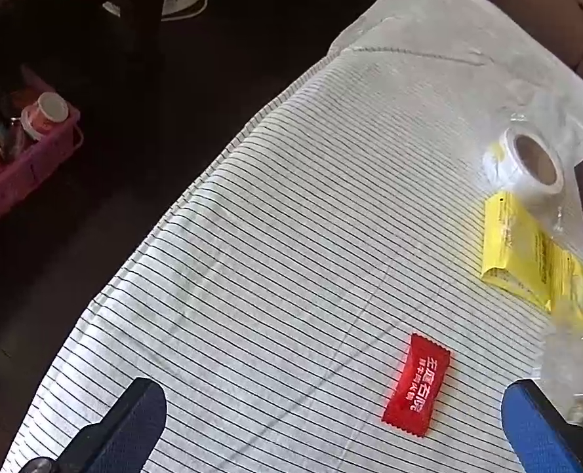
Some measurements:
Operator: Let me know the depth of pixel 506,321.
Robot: 0.206m
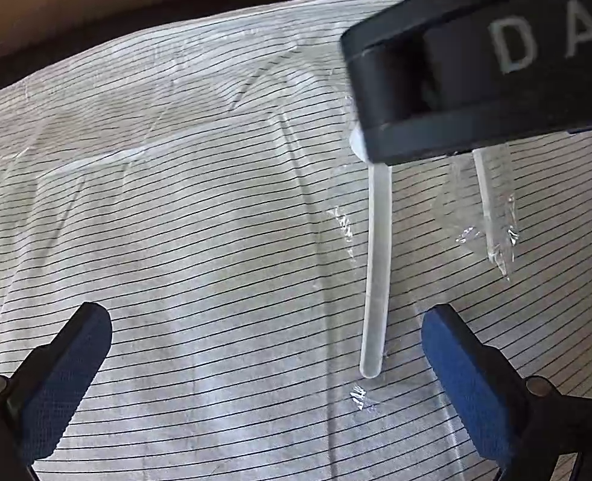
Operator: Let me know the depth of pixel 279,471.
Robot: 0.102m
